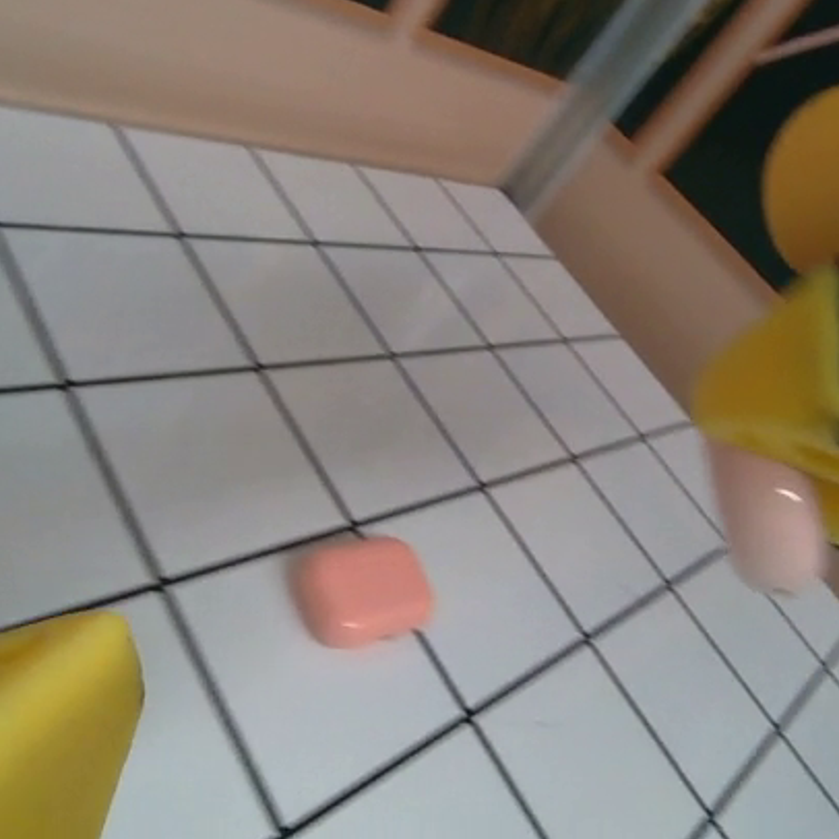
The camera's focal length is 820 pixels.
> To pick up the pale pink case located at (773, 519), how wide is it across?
about 1.9 cm
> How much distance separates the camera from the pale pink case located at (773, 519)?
about 16.3 cm
